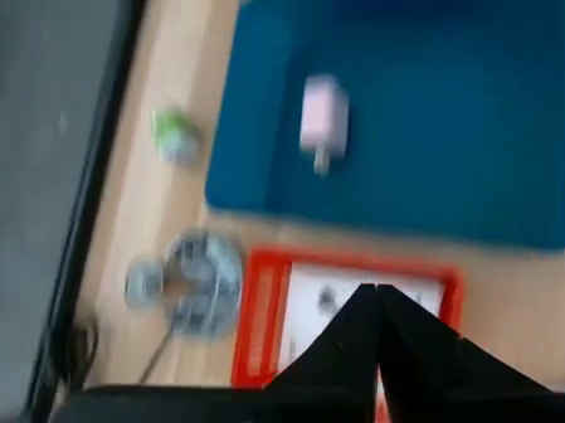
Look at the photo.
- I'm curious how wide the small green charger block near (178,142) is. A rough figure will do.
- 4 cm.
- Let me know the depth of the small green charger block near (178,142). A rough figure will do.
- 39 cm.
